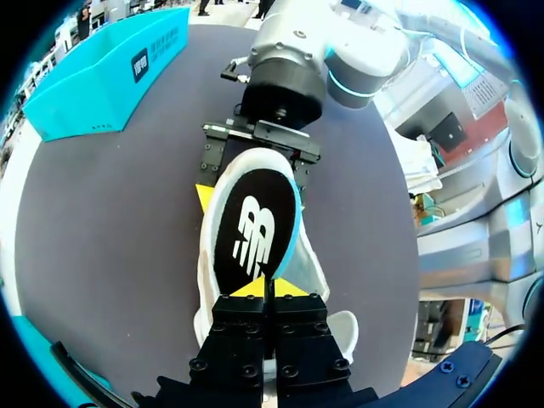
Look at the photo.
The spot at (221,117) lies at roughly 26.4 centimeters from the camera.
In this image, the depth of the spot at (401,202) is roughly 35.0 centimeters.
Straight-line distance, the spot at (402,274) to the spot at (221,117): 46.7 centimeters.
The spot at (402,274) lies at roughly 28.9 centimeters from the camera.
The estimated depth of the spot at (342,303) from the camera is 23.1 centimeters.
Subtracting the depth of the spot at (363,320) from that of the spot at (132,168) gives -3.6 centimeters.
